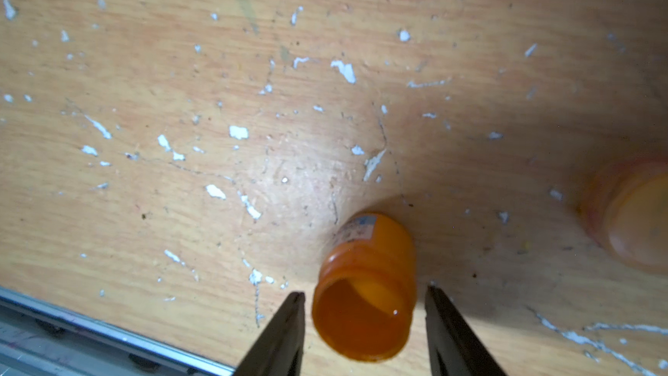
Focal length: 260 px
To line the gripper up with the orange paint jar located at (368,258) in its own frame, it must move 26 millimeters up.
The lateral offset of the orange paint jar located at (368,258) from the gripper fingertips is 2 millimeters right.
